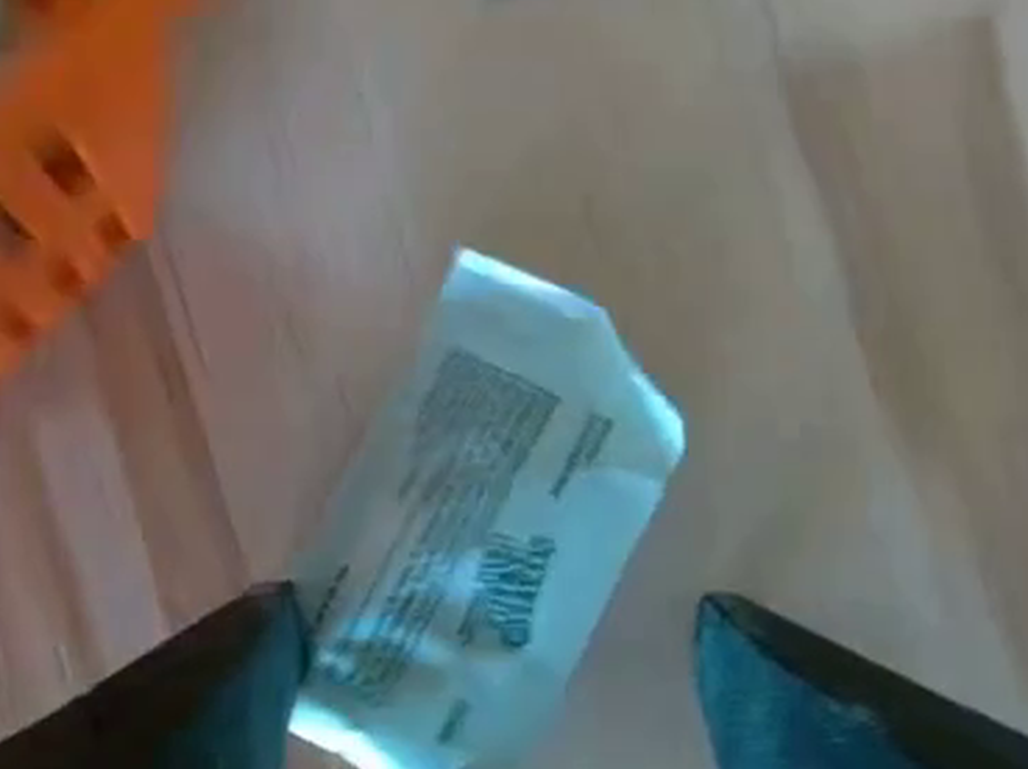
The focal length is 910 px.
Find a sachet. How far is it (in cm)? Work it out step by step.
Location: (477, 530)
Opposite edges: (356, 768), (594, 302)
Apparent span = √((594 - 356)² + (768 - 302)²) = 523 px
Actual span ≈ 5.7 cm
Distance from the camera = focal length × actual span / apparent span = 910 × 5.7 / 523 = 9.9 cm
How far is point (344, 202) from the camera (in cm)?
10.0
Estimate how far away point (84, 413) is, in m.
0.099
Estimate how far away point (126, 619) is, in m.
0.098
